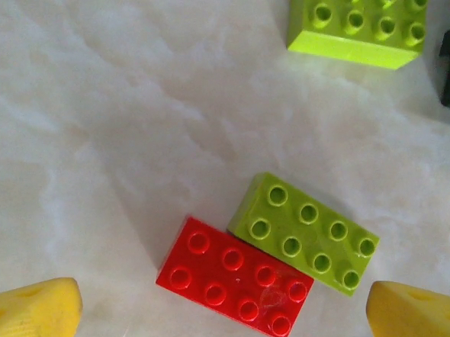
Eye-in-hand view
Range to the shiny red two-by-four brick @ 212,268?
4.9 in
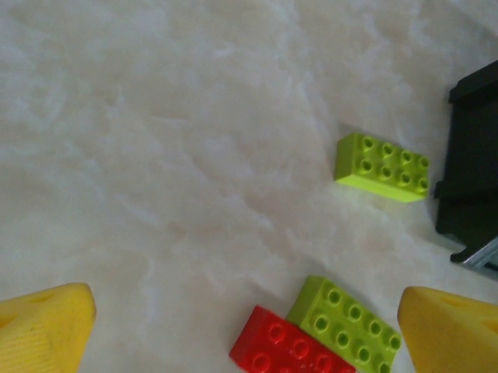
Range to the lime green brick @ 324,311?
6.7 in
